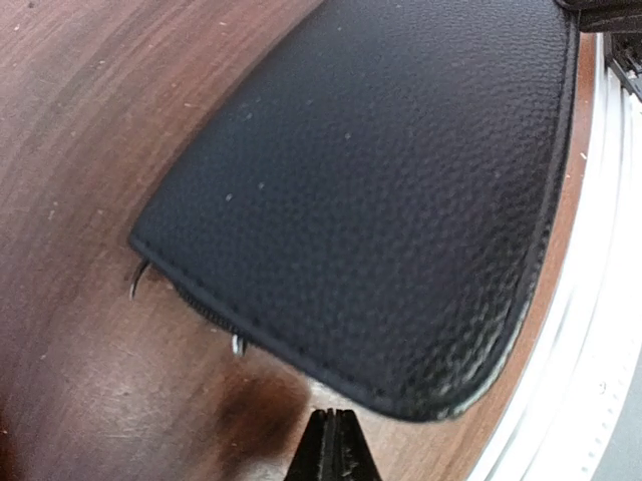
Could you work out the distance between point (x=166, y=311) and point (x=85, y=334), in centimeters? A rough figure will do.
approximately 3 cm
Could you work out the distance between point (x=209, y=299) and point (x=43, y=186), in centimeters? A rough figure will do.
approximately 10 cm
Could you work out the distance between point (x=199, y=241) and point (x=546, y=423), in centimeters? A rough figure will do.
approximately 20 cm
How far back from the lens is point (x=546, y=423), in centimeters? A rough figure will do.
approximately 15 cm
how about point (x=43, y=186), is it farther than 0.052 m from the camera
yes
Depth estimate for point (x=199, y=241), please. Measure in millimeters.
approximately 77 mm
